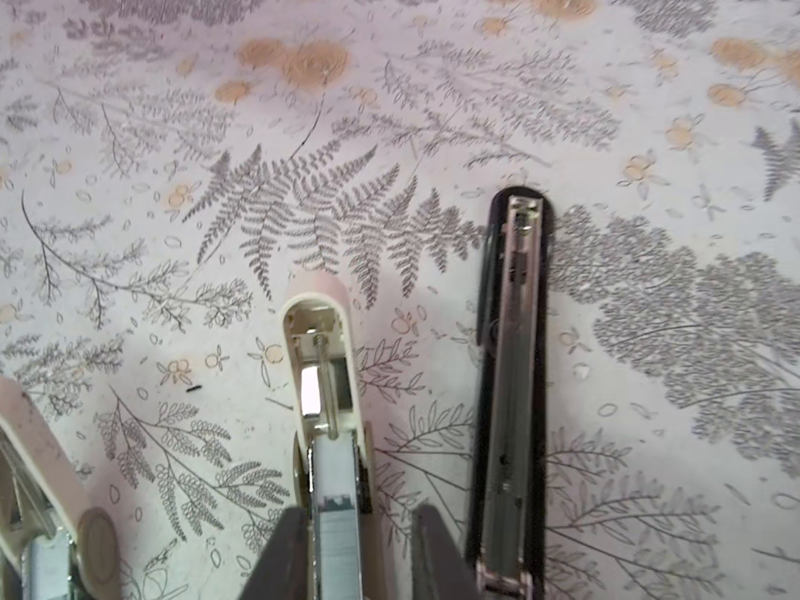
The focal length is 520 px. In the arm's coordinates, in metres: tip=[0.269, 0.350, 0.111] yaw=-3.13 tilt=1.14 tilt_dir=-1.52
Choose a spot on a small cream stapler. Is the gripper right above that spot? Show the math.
Small cream stapler: at (0, 453)
Spot straight below the gripper: (379, 597)
Gap right in the image: about -0.113 m
Gap up in the image: about 0.033 m
Image right, in the arm's axes = (cos(yaw), sin(yaw)) = (cos(-3.13), sin(-3.13)) = (-1.000, -0.012)
Image up, in the arm's axes = (-sin(yaw), cos(yaw)) = (0.012, -1.000)
Move = gap right * image right + gap up * image up = -0.113 * (-1.000, -0.012) + 0.033 * (0.012, -1.000) = (0.113, -0.032) m
Target = tip + move = (0.269, 0.350) + (0.113, -0.032) = (0.382, 0.318) m
Distance to move = sqrt(0.113^2 + (-0.032)^2) = 0.117 m
Lined up (within 0.02 m)? 0.117 >= 0.02, so no
